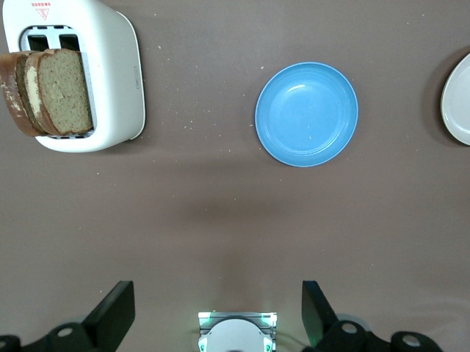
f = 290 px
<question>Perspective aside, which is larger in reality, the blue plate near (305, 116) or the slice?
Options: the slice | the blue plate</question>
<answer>the blue plate</answer>
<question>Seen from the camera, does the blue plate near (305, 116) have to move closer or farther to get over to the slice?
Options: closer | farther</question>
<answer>closer</answer>
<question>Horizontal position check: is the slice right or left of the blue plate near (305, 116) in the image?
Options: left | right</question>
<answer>left</answer>
